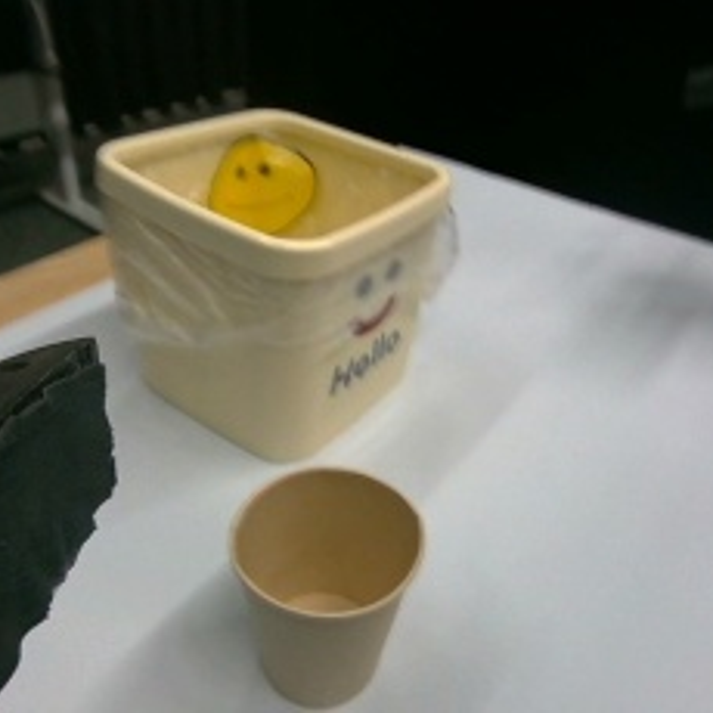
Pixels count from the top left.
If the robot picked up the yellow smiley-face sticker and carried it over to the cream square plastic bin at (271,317), would it move up or down in the image?
Answer: Down
To get the yellow smiley-face sticker onto the tan paper cup, is the required image direction down or up?
Answer: Down
Which way, closer to the camera or farther from it, must the tan paper cup be carried to arrive at the yellow smiley-face sticker?
Answer: Farther
Quick check: is the cream square plastic bin at (271,317) less than 0.44 m wide?
Answer: Yes
